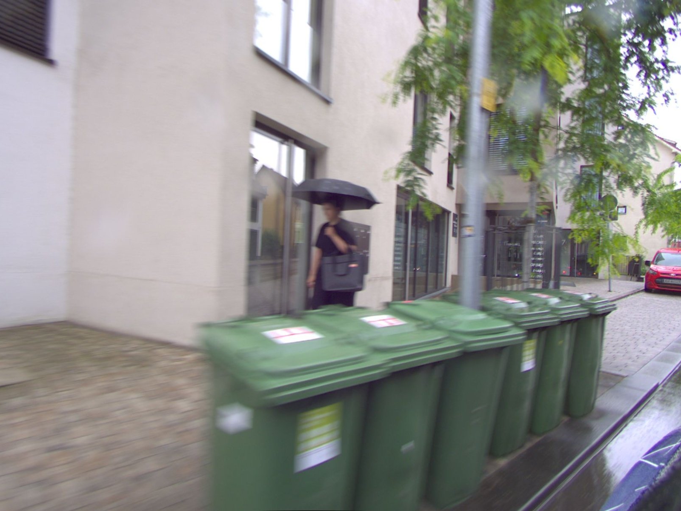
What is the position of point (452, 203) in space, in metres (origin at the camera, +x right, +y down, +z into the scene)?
(3.76, -1.69, 14.51)

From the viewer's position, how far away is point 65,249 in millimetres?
5853

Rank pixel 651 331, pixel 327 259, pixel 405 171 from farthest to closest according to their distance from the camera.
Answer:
pixel 651 331 > pixel 405 171 > pixel 327 259

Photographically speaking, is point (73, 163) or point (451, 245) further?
point (451, 245)

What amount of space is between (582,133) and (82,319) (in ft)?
22.5

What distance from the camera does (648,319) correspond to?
33.3 ft

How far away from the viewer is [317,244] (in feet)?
16.2

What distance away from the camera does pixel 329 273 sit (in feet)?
14.9

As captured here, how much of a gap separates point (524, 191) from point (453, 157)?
9663 mm

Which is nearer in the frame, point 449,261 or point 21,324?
point 21,324

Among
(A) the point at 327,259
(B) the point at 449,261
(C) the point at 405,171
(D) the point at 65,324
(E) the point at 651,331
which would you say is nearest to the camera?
(A) the point at 327,259

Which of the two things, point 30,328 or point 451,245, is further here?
point 451,245

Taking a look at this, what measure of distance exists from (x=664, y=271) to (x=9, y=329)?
2050cm

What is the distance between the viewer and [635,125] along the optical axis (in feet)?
16.5

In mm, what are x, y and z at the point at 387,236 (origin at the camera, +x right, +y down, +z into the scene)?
(1017, -390, 9229)

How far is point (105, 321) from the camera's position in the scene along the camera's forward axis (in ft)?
17.9

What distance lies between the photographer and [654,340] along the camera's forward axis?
7.73 meters

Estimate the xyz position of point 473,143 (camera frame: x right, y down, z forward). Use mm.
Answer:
(931, -755, 3011)

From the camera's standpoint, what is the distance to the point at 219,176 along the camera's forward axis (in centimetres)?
461

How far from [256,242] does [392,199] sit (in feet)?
10.7

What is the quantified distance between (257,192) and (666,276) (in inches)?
664

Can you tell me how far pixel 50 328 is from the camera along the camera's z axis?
5.33m

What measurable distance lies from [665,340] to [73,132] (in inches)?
407
